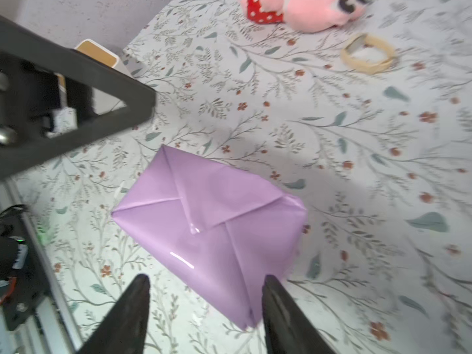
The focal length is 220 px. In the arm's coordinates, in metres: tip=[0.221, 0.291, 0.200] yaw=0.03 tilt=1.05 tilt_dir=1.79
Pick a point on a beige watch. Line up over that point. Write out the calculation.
Beige watch: pixel (363, 65)
Where the gripper would land: (230, 292)
Error right in the picture ≈ 0.185 m
Error up in the picture ≈ 0.264 m
Picture right, in the arm's axes = (cos(yaw), sin(yaw)) = (cos(0.03), sin(0.03)) = (1.000, 0.030)
Picture up, in the arm's axes = (-sin(yaw), cos(yaw)) = (-0.030, 1.000)
Move = error right × picture right + error up × picture up = 0.185 × (1.000, 0.030) + 0.264 × (-0.030, 1.000) = (0.177, 0.270) m
Goal = tip + move = (0.221, 0.291) + (0.177, 0.270) = (0.398, 0.561) m
Distance to move = √(0.177² + 0.270²) = 0.323 m
Lined up before the move (within 0.02 m)? 0.323 ≥ 0.02, so no
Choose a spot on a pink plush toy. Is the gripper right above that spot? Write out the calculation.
Pink plush toy: pixel (314, 1)
Where the gripper would land: (230, 292)
Error right in the picture ≈ 0.141 m
Error up in the picture ≈ 0.356 m
Picture right, in the arm's axes = (cos(yaw), sin(yaw)) = (cos(0.03), sin(0.03)) = (1.000, 0.030)
Picture up, in the arm's axes = (-sin(yaw), cos(yaw)) = (-0.030, 1.000)
Move = error right × picture right + error up × picture up = 0.141 × (1.000, 0.030) + 0.356 × (-0.030, 1.000) = (0.130, 0.360) m
Goal = tip + move = (0.221, 0.291) + (0.130, 0.360) = (0.351, 0.651) m
Distance to move = √(0.130² + 0.360²) = 0.383 m
Lined up (within 0.02 m)? 0.383 ≥ 0.02, so no
